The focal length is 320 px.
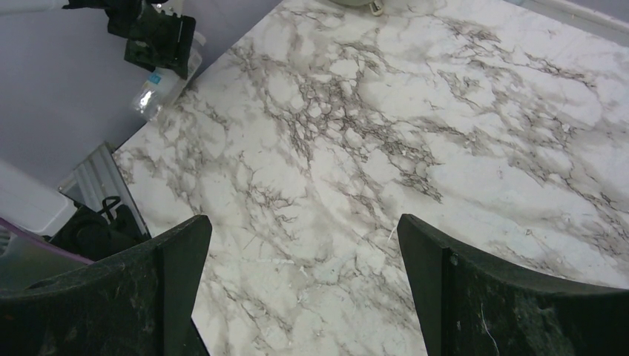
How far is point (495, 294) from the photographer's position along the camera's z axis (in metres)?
0.071

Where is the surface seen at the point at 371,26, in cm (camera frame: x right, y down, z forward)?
(10.0, -28.4, 59.1)

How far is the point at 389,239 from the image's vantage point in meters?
0.429

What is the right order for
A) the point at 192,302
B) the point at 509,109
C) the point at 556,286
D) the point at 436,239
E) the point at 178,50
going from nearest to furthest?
the point at 556,286 → the point at 436,239 → the point at 192,302 → the point at 509,109 → the point at 178,50

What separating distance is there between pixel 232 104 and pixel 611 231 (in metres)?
0.598

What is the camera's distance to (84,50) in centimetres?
58.0

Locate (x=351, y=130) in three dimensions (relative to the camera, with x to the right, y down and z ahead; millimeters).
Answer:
(55, -79, 516)

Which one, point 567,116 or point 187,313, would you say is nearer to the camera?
point 187,313

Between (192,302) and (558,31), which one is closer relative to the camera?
(192,302)

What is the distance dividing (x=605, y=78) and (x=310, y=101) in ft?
1.376

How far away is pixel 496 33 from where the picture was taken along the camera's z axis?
19.71 inches

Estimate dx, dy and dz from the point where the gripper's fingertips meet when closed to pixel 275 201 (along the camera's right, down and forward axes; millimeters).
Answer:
(-59, 15, 361)

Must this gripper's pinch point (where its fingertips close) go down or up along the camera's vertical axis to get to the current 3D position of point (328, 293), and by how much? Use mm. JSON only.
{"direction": "down", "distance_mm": 132}

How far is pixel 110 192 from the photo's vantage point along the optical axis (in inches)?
25.26

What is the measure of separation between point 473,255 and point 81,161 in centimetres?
84.0

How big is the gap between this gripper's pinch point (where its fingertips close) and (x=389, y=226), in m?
0.309

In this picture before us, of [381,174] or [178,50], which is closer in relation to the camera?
[381,174]

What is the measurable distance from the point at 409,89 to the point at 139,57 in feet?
1.513

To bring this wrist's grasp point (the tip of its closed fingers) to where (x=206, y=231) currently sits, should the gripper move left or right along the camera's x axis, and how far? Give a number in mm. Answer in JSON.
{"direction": "left", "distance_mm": 43}

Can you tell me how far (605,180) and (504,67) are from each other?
20.4cm

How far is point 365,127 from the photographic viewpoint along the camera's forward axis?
51.0 centimetres

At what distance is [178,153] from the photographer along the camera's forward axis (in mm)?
623

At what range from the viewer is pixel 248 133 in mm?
583

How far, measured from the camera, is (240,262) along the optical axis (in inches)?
19.20

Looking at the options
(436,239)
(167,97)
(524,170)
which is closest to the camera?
(436,239)

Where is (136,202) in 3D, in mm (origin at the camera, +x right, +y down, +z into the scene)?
(-345, 42, 609)

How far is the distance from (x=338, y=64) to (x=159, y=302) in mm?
545
